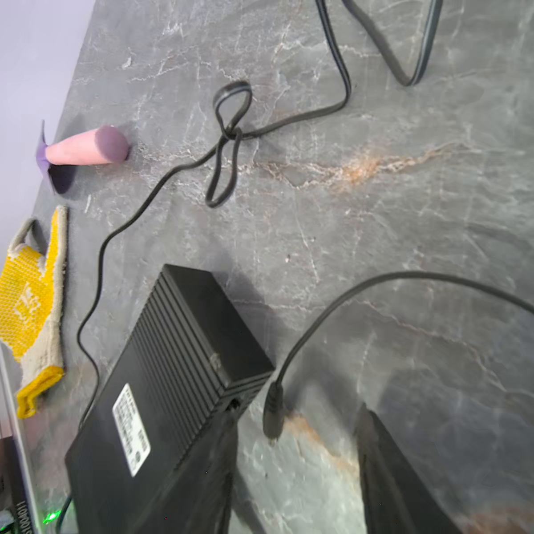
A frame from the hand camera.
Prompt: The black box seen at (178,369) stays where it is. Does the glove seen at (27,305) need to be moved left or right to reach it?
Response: right

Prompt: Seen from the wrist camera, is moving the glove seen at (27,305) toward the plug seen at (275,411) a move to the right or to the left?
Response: right

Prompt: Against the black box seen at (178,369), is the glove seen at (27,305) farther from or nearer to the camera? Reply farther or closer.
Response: farther

